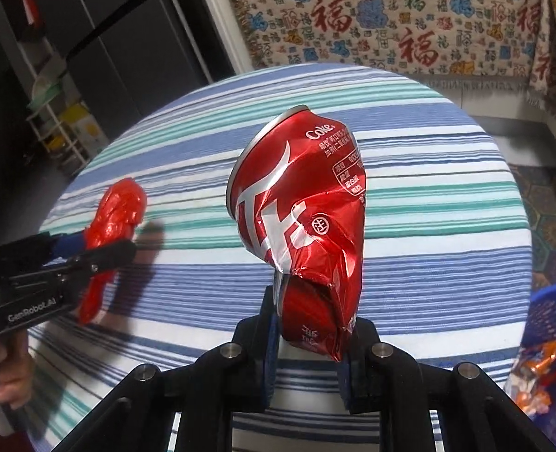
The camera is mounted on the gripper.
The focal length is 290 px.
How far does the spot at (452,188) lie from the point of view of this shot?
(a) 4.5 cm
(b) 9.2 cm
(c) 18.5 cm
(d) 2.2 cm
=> (c) 18.5 cm
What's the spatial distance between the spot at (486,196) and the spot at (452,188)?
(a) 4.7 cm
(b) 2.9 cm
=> (b) 2.9 cm
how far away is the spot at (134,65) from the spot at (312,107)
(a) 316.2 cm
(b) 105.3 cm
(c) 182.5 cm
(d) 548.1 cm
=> (b) 105.3 cm
